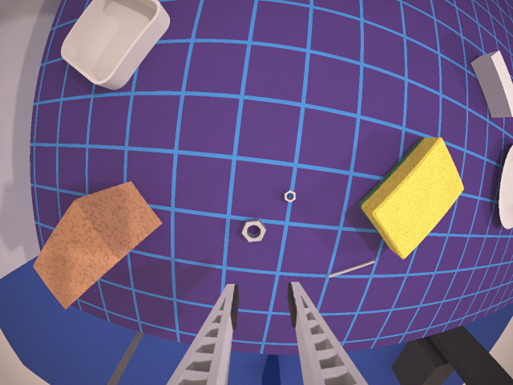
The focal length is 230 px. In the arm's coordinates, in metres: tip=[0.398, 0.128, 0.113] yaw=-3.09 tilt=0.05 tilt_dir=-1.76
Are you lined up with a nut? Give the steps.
Nut: at (256, 235)
Spot straight below the gripper: (260, 229)
Error right in the picture ≈ -0.003 m
Error up in the picture ≈ -0.004 m
Picture right, in the arm's axes = (cos(yaw), sin(yaw)) = (cos(-3.09), sin(-3.09)) = (-0.999, -0.052)
Picture up, in the arm's axes = (-sin(yaw), cos(yaw)) = (0.052, -0.999)
Move = error right × picture right + error up × picture up = -0.003 × (-0.999, -0.052) + (-0.004) × (0.052, -0.999) = (0.003, 0.004) m
Goal = tip + move = (0.398, 0.128) + (0.003, 0.004) = (0.401, 0.132) m
Length of the move = √(0.003² + 0.004²) = 0.005 m
Lined up (within 0.02 m)? 0.005 < 0.02, so yes
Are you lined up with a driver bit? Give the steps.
Driver bit: at (351, 269)
Spot straight below the gripper: (260, 229)
Error right in the picture ≈ 0.096 m
Error up in the picture ≈ -0.051 m
Picture right, in the arm's axes = (cos(yaw), sin(yaw)) = (cos(-3.09), sin(-3.09)) = (-0.999, -0.052)
Picture up, in the arm's axes = (-sin(yaw), cos(yaw)) = (0.052, -0.999)
Move = error right × picture right + error up × picture up = 0.096 × (-0.999, -0.052) + (-0.051) × (0.052, -0.999) = (-0.099, 0.046) m
Goal = tip + move = (0.398, 0.128) + (-0.099, 0.046) = (0.299, 0.174) m
Length of the move = √((-0.099)² + 0.046²) = 0.109 m
Lined up (within 0.02 m)? 0.109 ≥ 0.02, so no
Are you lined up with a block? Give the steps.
Block: at (488, 87)
Spot straight below the gripper: (260, 229)
Error right in the picture ≈ 0.314 m
Error up in the picture ≈ 0.171 m
Picture right, in the arm's axes = (cos(yaw), sin(yaw)) = (cos(-3.09), sin(-3.09)) = (-0.999, -0.052)
Picture up, in the arm's axes = (-sin(yaw), cos(yaw)) = (0.052, -0.999)
Move = error right × picture right + error up × picture up = 0.314 × (-0.999, -0.052) + 0.171 × (0.052, -0.999) = (-0.305, -0.187) m
Goal = tip + move = (0.398, 0.128) + (-0.305, -0.187) = (0.093, -0.059) m
Length of the move = √((-0.305)² + (-0.187)²) = 0.358 m
Lined up (within 0.02 m)? 0.358 ≥ 0.02, so no
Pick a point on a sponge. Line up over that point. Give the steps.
Sponge: at (414, 196)
Spot straight below the gripper: (260, 229)
Error right in the picture ≈ 0.142 m
Error up in the picture ≈ 0.034 m
Picture right, in the arm's axes = (cos(yaw), sin(yaw)) = (cos(-3.09), sin(-3.09)) = (-0.999, -0.052)
Picture up, in the arm's axes = (-sin(yaw), cos(yaw)) = (0.052, -0.999)
Move = error right × picture right + error up × picture up = 0.142 × (-0.999, -0.052) + 0.034 × (0.052, -0.999) = (-0.140, -0.041) m
Goal = tip + move = (0.398, 0.128) + (-0.140, -0.041) = (0.258, 0.087) m
Length of the move = √((-0.140)² + (-0.041)²) = 0.146 m
Already lined up (within 0.02 m)? 0.146 ≥ 0.02, so no
